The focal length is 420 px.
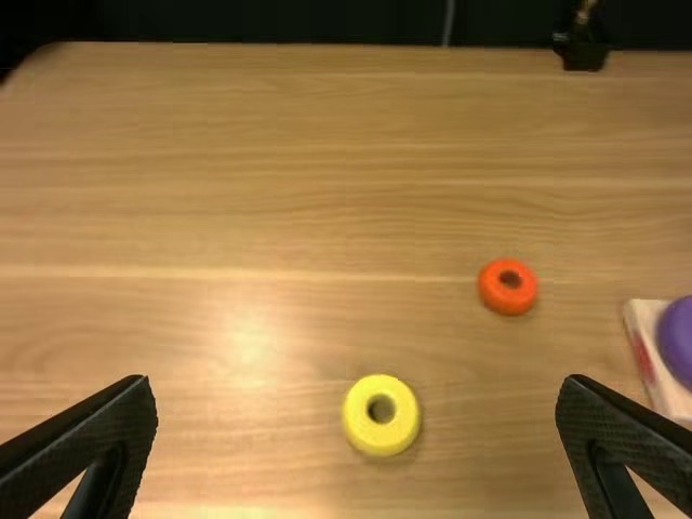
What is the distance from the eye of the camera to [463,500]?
0.244m

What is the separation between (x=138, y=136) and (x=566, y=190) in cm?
42.9

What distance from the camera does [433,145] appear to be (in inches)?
16.86

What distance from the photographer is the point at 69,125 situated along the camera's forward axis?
1.473 feet

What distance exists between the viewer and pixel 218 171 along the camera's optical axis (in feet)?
1.337

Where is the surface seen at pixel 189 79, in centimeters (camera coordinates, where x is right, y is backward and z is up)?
(-19.0, -50.0, 21.2)

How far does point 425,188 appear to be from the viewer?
0.393 m

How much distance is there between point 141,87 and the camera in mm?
491

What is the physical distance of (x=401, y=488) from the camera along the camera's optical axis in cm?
24.8

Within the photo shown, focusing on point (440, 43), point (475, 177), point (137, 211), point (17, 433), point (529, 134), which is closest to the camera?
point (17, 433)

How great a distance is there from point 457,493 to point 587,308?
170 mm

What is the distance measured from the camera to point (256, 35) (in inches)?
21.57

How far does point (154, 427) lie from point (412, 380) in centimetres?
22.6

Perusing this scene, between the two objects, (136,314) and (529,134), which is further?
(529,134)

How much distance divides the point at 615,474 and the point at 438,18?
22.40 inches

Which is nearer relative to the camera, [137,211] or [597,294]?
[597,294]

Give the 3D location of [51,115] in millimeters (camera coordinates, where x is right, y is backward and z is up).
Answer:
(-328, -460, 157)

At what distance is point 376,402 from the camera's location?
264mm

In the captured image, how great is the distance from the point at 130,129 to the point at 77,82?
126 millimetres

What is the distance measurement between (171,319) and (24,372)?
0.101m

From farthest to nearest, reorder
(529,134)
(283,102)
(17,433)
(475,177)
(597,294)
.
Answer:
(283,102) → (529,134) → (475,177) → (597,294) → (17,433)

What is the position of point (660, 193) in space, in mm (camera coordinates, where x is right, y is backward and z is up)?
(288, -389, 60)
